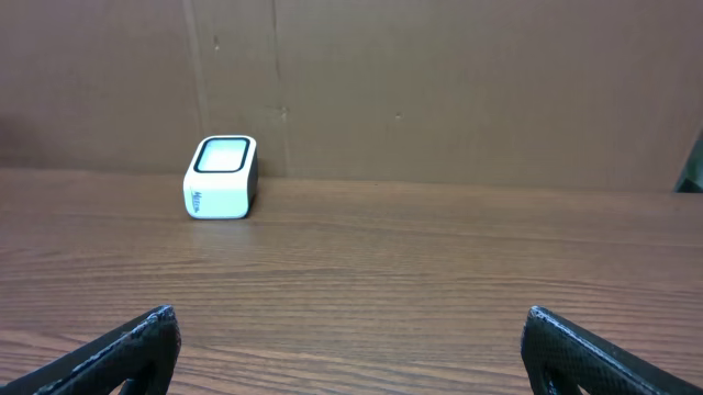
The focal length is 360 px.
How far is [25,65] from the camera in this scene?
0.619 m

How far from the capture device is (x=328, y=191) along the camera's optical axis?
0.602 meters

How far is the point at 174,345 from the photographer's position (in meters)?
0.094

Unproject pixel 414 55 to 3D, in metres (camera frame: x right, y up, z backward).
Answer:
(0.103, 0.218, -0.552)

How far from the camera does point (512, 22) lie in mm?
520

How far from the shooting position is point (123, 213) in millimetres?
532

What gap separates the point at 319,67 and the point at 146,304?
0.413 meters

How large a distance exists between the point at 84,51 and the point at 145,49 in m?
0.112

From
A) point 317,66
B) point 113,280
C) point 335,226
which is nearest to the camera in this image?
point 113,280

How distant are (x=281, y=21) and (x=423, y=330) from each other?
484mm

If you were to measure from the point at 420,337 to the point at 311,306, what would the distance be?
11.0 centimetres

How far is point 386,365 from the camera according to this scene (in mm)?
297

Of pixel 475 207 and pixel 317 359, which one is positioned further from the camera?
pixel 475 207

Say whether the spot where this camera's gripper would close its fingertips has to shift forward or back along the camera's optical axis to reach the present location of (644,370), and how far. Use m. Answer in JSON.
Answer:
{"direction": "back", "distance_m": 0.034}

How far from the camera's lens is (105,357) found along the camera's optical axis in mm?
68

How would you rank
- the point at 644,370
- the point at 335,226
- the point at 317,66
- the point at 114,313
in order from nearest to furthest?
the point at 644,370, the point at 114,313, the point at 335,226, the point at 317,66

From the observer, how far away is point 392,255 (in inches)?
17.27

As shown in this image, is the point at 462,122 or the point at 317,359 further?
the point at 462,122

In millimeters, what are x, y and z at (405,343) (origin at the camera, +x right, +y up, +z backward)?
(51, -132, -318)

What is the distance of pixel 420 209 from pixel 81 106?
2.063 ft

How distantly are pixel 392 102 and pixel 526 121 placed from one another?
0.220 meters

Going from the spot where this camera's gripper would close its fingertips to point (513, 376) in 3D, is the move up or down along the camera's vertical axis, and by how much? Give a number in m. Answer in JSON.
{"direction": "down", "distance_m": 0.113}

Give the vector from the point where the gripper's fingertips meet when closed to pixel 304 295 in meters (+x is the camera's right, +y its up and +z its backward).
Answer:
(-0.045, -0.069, -0.278)

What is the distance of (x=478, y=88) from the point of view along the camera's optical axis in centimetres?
56.3

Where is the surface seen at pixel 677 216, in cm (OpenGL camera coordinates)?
(49.3, -3.1, -52.9)

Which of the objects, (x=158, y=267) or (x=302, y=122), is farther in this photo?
(x=302, y=122)

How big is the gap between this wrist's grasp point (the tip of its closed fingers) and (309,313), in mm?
270
